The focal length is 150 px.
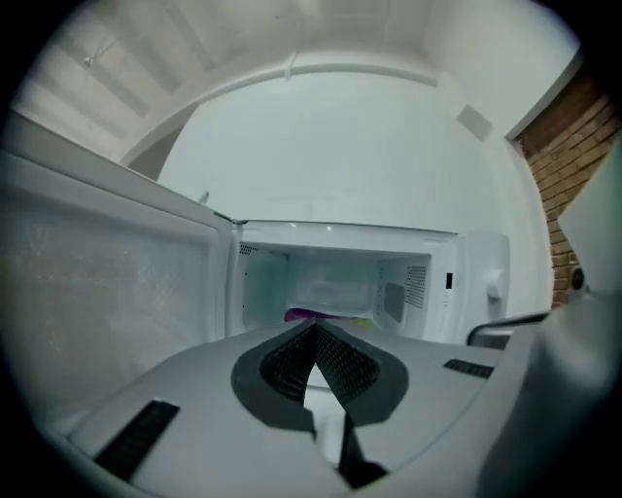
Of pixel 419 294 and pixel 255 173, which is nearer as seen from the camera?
pixel 419 294

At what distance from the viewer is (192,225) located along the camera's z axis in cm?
12.9

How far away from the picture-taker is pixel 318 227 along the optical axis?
182 mm

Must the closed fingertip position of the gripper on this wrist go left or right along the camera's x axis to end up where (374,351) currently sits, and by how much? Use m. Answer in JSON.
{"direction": "right", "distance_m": 0.022}

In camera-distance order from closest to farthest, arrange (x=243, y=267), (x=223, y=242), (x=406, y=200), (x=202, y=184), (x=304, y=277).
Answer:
(x=223, y=242)
(x=243, y=267)
(x=304, y=277)
(x=406, y=200)
(x=202, y=184)

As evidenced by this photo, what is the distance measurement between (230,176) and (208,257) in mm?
680

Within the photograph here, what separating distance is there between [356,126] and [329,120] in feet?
0.469

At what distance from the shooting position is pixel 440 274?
0.154m

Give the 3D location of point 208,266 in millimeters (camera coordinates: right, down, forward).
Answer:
(-127, 22, 156)

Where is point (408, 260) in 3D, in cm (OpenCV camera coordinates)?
(16.7, 2.2, 22.9)

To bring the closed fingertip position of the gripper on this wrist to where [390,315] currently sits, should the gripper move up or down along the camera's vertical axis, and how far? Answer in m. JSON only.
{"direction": "down", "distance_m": 0.093}

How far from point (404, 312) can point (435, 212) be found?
1.611 ft

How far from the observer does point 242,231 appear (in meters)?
0.200

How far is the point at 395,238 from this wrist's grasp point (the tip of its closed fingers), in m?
0.127

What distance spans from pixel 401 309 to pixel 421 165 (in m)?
0.638

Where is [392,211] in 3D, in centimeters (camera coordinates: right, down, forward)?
(29.9, -13.6, 50.3)

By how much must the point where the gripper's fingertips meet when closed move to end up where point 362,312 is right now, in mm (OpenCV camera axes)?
(137, 134, 279)

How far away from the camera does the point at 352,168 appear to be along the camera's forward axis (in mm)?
553

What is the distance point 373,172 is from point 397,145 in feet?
0.715

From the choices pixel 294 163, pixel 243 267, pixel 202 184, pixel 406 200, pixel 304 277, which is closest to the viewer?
pixel 243 267

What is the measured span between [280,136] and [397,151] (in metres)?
0.576

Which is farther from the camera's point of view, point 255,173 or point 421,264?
point 255,173

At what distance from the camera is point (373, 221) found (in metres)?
0.502

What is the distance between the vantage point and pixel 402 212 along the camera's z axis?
49.8 cm

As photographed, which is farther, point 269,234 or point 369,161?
point 369,161

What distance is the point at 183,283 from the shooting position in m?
0.123

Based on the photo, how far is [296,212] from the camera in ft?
1.825
